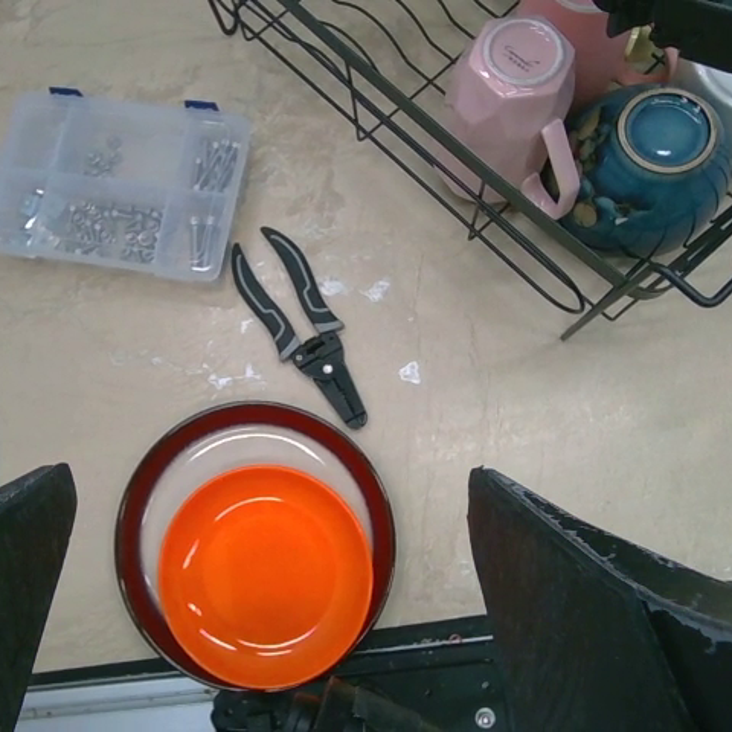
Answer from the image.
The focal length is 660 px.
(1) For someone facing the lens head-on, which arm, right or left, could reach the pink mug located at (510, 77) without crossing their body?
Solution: Left
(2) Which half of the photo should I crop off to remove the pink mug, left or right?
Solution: Right
